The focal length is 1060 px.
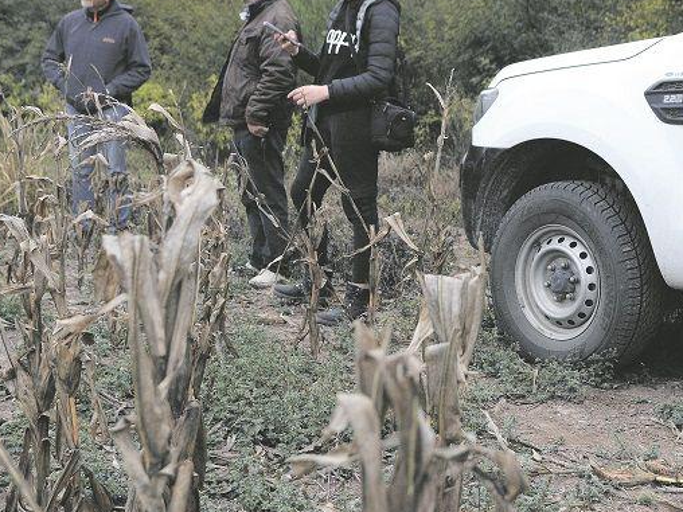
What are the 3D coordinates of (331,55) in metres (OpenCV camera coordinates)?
(-0.04, -0.98, 5.20)

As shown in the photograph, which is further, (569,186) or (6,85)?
(6,85)

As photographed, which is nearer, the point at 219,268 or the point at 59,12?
the point at 219,268

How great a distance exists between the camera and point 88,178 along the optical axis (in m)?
5.55

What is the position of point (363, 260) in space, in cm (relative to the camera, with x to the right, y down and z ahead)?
(11, 2, 520)

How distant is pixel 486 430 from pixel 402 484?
2.60 m

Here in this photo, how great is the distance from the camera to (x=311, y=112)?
17.1 ft

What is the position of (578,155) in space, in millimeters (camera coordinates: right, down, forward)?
(1066, -453, 4678)

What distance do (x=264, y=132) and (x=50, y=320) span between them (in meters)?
1.50

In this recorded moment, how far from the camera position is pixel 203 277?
3286mm

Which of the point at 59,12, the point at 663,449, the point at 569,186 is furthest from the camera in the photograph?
the point at 59,12

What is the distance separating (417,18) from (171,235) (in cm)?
1400

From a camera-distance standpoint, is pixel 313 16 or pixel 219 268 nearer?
pixel 219 268

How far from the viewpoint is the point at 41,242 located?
2.95 m

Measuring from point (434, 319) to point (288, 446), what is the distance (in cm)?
195

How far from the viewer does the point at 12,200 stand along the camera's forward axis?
608 cm

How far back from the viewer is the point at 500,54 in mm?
15170

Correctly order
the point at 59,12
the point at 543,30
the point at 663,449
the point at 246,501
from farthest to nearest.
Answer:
1. the point at 59,12
2. the point at 543,30
3. the point at 663,449
4. the point at 246,501

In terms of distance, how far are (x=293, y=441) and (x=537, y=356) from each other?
141cm

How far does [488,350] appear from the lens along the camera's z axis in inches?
188

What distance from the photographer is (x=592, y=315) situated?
4498 mm

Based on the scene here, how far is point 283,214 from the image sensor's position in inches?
243

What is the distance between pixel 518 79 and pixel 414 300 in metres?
1.53
